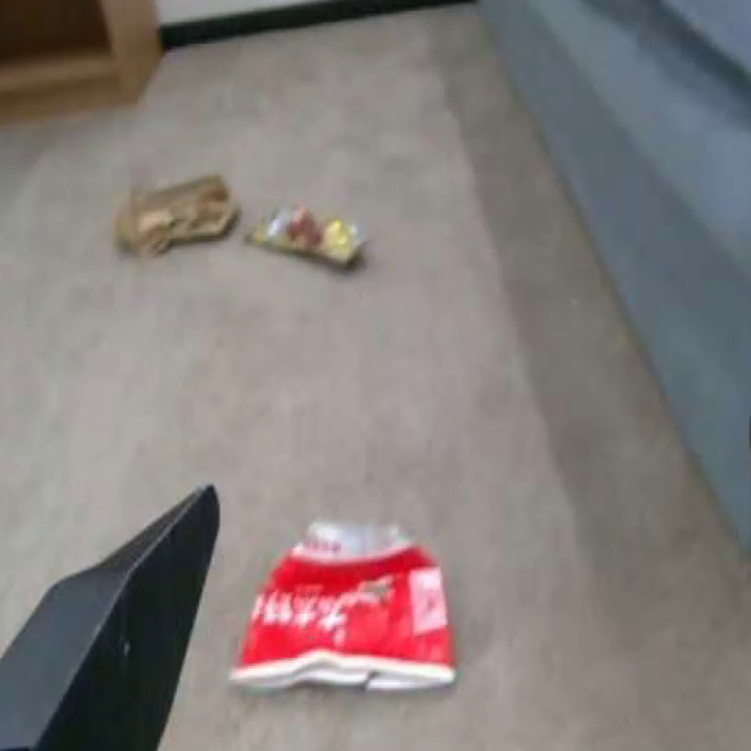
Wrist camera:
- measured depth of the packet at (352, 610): 52.5 cm
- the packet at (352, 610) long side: 15.2 cm
